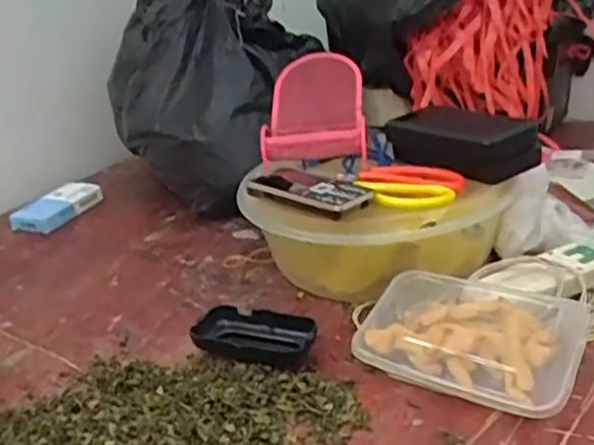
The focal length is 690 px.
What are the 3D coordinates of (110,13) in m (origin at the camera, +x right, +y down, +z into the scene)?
(-0.456, -0.511, 1.701)

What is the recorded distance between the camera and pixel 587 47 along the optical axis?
1.00 metres

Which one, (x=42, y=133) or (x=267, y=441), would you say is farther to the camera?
(x=42, y=133)

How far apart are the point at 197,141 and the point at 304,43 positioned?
229mm

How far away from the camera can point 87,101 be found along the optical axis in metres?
1.78

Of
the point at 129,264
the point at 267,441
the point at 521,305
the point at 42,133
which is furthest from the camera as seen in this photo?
the point at 42,133

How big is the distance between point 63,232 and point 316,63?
38.5 cm

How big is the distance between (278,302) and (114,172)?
19.68 inches

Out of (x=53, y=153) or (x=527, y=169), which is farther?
(x=53, y=153)

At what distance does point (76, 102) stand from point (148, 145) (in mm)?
991

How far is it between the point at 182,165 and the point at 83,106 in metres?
1.04

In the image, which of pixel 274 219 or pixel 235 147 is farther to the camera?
pixel 235 147

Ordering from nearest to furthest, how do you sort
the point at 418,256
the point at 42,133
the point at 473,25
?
1. the point at 418,256
2. the point at 473,25
3. the point at 42,133

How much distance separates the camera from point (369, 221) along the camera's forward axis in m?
0.61

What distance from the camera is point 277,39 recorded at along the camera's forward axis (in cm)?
89.3

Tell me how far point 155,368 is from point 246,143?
0.35 m

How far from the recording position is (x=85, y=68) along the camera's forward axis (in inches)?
70.04

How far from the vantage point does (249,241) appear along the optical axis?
2.663ft

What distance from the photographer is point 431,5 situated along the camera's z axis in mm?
908

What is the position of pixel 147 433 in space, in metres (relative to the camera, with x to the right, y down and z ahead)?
(-0.101, 0.142, 0.468)

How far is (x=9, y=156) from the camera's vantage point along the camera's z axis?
6.023 ft

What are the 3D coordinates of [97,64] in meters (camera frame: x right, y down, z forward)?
(-0.505, -0.401, 1.764)

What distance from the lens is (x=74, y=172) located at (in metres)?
1.86
